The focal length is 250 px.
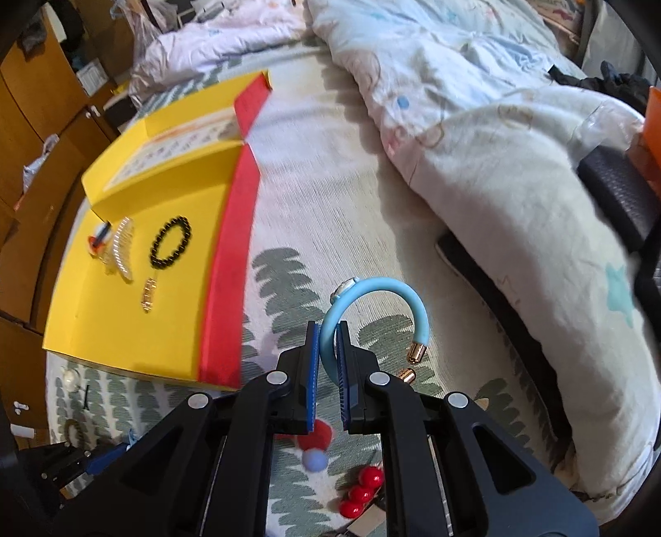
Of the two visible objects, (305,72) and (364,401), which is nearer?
(364,401)

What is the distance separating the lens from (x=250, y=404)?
6.6 centimetres

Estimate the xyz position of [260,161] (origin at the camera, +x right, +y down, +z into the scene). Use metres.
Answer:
(-0.088, -0.139, 0.315)

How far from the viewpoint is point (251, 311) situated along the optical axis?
0.218m

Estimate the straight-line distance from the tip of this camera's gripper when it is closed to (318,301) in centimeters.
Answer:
9.0

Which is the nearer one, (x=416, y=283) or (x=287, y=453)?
(x=287, y=453)

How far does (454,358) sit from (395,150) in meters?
0.221

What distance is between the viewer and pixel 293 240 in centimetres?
25.1

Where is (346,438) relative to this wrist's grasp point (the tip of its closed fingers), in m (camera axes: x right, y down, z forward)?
(0.014, 0.096, 0.034)

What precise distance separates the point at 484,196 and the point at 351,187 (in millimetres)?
148

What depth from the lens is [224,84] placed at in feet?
1.303

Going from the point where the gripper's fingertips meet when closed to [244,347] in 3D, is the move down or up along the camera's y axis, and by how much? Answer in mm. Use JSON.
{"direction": "down", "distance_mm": 33}

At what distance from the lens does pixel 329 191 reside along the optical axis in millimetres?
276

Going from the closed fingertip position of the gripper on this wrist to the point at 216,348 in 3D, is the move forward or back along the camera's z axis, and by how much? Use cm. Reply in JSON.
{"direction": "forward", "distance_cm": 2.9}

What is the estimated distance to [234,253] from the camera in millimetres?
210

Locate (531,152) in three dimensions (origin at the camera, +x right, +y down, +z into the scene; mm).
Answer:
(172, -95, 147)

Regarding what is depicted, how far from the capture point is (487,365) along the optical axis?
0.183 m

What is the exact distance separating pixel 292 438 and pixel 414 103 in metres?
0.371

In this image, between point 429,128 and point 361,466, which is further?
point 429,128

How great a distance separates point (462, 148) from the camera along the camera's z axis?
0.192m

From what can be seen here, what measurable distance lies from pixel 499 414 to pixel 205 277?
1.015 ft

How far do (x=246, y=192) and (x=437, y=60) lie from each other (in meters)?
0.331

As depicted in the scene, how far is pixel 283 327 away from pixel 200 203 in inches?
8.03

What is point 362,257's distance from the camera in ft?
0.780

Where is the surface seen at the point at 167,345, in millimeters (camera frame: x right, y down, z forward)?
(-154, 78, 205)

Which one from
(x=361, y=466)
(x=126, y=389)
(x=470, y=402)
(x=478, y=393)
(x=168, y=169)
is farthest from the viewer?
(x=168, y=169)

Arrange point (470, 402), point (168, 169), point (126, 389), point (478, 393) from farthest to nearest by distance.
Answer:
point (168, 169)
point (126, 389)
point (478, 393)
point (470, 402)
